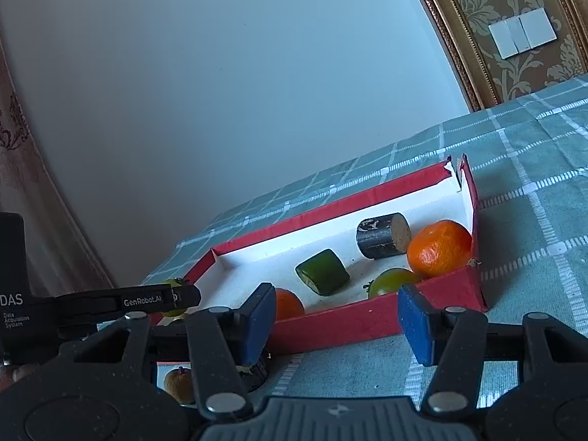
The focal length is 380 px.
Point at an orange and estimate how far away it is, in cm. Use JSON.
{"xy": [441, 248], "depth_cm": 22.8}
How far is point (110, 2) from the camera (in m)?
0.876
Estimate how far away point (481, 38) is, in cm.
79.5
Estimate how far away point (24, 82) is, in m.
0.924
